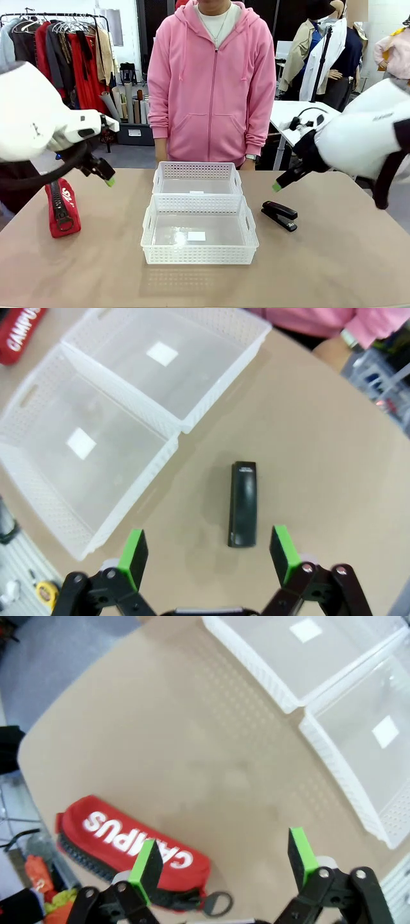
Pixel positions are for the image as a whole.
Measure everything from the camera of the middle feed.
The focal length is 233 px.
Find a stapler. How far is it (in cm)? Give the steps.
Position in the image: (243, 512)
Edges: (241, 547), (246, 461)
Span in the image = √((246 - 241)² + (547 - 461)²) = 86 px
Physical span ≈ 11.1 cm
Distance = focal length · physical span / span in the image = 233 · 11.1 / 86 = 30.1 cm
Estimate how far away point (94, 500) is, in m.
0.332
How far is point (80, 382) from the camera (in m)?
0.370
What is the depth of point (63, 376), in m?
0.355
